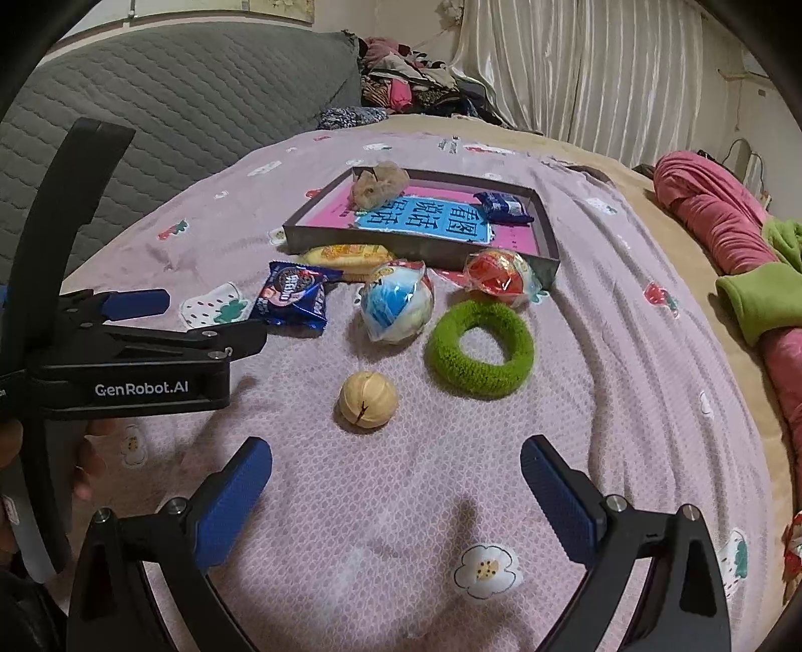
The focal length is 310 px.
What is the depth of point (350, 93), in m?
1.181
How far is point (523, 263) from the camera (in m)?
0.227
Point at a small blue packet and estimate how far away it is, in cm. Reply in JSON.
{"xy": [502, 207], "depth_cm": 35.7}
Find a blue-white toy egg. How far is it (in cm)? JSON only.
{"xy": [397, 304], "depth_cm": 18.9}
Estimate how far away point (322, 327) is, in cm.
23.1
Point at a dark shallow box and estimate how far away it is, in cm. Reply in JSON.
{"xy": [421, 254], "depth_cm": 30.0}
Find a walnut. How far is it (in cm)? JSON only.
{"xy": [367, 399], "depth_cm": 16.2}
